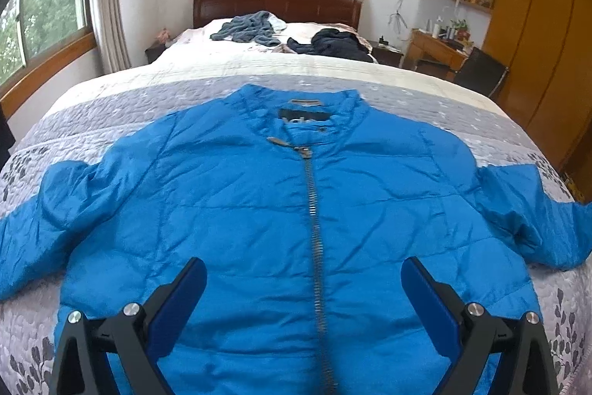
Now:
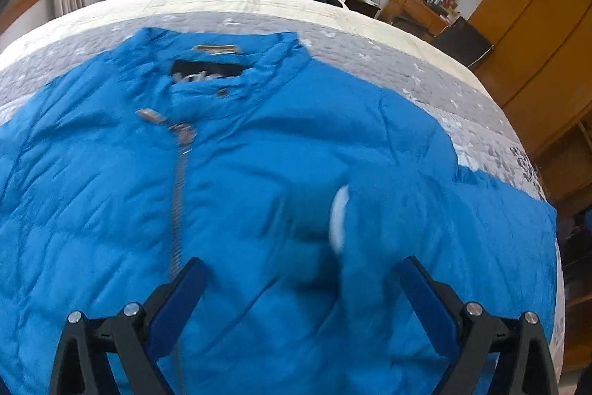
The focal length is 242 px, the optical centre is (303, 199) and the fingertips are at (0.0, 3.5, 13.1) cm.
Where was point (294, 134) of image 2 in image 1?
[371, 152]
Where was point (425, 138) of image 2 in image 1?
[452, 148]
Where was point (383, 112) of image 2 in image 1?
[422, 136]
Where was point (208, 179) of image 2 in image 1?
[327, 176]
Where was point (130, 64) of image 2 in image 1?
[247, 109]
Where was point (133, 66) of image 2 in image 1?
[250, 110]
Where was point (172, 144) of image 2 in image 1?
[299, 157]
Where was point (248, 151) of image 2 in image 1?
[347, 162]
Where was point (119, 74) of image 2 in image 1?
[241, 114]
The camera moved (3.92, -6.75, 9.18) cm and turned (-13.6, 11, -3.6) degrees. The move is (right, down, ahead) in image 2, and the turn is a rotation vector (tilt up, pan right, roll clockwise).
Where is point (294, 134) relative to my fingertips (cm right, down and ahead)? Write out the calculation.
Match in image 1: (371, 152)
Lens distortion: small
With the camera's turn undone = (371, 152) rotated by (13.6, -11, 3.6) degrees = (331, 94)
Disparity in y = 94 − 134 = -40 px
Pixels from centre = 94 − 199 = -105 px
Depth = (focal length × move down − pixels from centre × move ahead) / disparity = (242 × (-6.75) − (-105) × 9.18) / (-40) = (-1633.5 − (-963.9)) / (-40) = -669.6 / (-40) = 16.7 cm
Right of the camera = (x − centre x) × depth / focal length = (294 − 303) × 16.7 / 242 = -0.6 cm
Down from the camera = (y − centre y) × depth / focal length = (134 − 199) × 16.7 / 242 = -4.5 cm
Offset = (right, down, depth) − fingertips = (-0.6, -4.5, 16.7) − (0.0, 3.5, 13.1) = (-0.6, -8.0, 3.6) cm
Would the fingertips close on that exact spot? no
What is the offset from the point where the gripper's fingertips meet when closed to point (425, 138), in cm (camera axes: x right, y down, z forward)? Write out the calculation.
Match in image 1: (452, 148)
Lens distortion: large, but it mostly cancels out here
With the camera's turn undone = (452, 148) rotated by (13.6, -11, 3.6) degrees = (407, 100)
Disparity in y = 100 − 138 = -38 px
Pixels from centre = 100 − 199 = -99 px
Depth = (focal length × move down − pixels from centre × move ahead) / disparity = (242 × (-6.75) − (-99) × 9.18) / (-38) = (-1633.5 − (-908.82)) / (-38) = -724.68 / (-38) = 19.1 cm
Right of the camera ≈ 10.9 cm
Down from the camera ≈ -5.4 cm
Offset = (right, down, depth) − fingertips = (10.9, -5.4, 19.1) − (0.0, 3.5, 13.1) = (10.9, -8.9, 6.0) cm
Would the fingertips close on that exact spot? no
